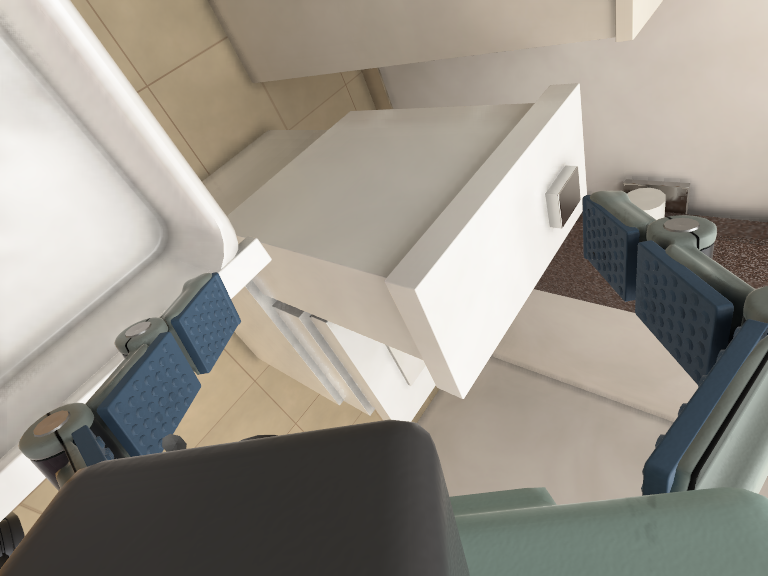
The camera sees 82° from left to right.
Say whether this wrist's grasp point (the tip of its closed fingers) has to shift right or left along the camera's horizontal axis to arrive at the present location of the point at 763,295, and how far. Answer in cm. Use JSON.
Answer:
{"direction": "right", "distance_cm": 7.2}

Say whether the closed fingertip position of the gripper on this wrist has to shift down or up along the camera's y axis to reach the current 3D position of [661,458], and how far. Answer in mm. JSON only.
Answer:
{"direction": "down", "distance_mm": 35}

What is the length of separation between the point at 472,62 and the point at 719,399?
1435mm

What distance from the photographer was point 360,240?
657 millimetres

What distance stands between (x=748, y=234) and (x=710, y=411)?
135.0 cm

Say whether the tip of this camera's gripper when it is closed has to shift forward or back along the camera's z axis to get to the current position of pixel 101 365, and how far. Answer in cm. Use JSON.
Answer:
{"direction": "forward", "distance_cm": 20.2}

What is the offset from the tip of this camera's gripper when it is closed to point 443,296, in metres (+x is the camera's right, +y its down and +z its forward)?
(0.070, 0.020, 0.385)

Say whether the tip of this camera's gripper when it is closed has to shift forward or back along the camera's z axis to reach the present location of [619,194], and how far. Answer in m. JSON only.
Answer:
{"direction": "back", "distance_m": 0.025}

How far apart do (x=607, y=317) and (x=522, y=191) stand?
1311 millimetres

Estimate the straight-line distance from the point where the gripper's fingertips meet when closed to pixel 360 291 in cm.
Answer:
48.7

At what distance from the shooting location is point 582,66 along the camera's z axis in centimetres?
114.2

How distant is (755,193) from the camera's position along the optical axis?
111.1 cm

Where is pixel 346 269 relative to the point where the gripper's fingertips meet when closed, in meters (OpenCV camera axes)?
(-0.058, -0.017, 0.459)

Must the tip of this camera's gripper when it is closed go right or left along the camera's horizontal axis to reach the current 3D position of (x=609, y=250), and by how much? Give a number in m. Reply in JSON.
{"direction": "right", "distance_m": 0.067}

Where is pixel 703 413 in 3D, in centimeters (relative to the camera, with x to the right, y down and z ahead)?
(5.1, 2.0, 7.2)

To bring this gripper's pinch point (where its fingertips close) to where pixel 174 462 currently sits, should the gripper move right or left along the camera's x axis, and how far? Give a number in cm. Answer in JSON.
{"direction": "left", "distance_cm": 2.1}

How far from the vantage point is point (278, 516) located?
1.12 inches

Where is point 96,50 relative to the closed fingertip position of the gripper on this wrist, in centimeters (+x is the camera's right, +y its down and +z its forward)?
(-20.3, -15.4, 13.5)

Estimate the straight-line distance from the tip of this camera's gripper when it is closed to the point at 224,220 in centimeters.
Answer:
28.1

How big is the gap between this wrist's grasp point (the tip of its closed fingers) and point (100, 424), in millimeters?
107
